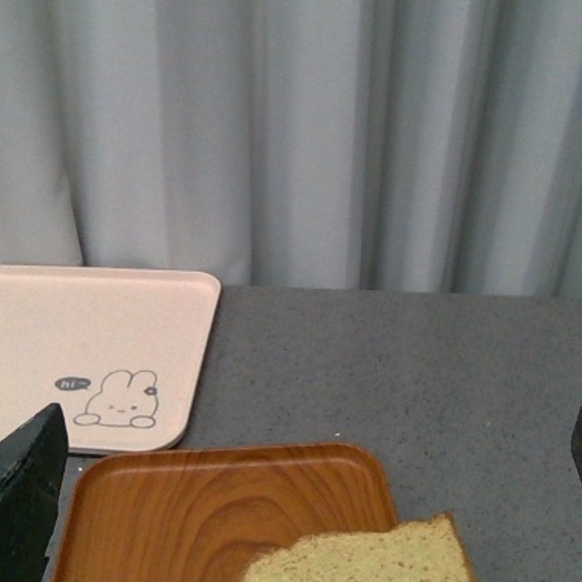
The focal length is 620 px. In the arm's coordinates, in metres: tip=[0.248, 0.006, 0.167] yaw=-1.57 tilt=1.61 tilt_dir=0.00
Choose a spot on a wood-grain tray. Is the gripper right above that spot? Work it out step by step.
Wood-grain tray: pixel (165, 531)
Going straight down, the gripper lands: below the image
Gap right in the image ~ -0.077 m
Gap up in the image ~ 0.208 m
Image right, in the arm's axes = (cos(yaw), sin(yaw)) = (cos(-1.57), sin(-1.57)) = (0.001, -1.000)
Image up, in the arm's axes = (-sin(yaw), cos(yaw)) = (1.000, 0.001)
Move = gap right * image right + gap up * image up = -0.077 * (0.001, -1.000) + 0.208 * (1.000, 0.001) = (0.208, 0.077) m
New position = tip + move = (0.248, 0.006) + (0.208, 0.077) = (0.456, 0.083) m
Distance to move = sqrt(0.208**2 + 0.077**2) = 0.222 m
Lined up (within 0.02 m)? 0.222 >= 0.02, so no
